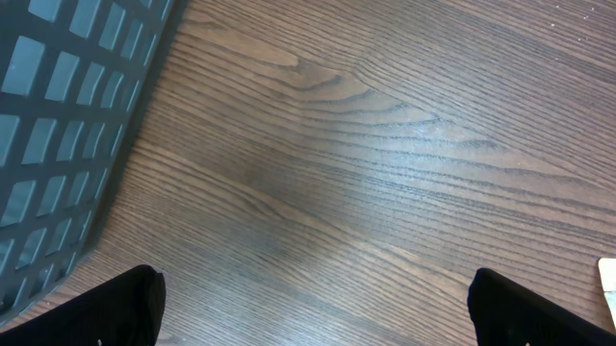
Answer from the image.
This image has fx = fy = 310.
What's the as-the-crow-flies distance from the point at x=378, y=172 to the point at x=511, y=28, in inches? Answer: The straight-line distance between the point at x=378, y=172 and the point at x=511, y=28 is 6.5 in.
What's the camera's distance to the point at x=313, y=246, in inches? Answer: From the lens, the point at x=313, y=246 is about 11.2 in away.
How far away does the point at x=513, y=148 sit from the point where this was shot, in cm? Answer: The distance from the camera to the point at x=513, y=148 is 27.0 cm.
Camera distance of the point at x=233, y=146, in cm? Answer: From the lens, the point at x=233, y=146 is about 28.1 cm away.
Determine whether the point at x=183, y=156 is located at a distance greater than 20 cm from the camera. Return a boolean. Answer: True
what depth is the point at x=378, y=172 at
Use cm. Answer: From the lens, the point at x=378, y=172 is about 27.6 cm away.
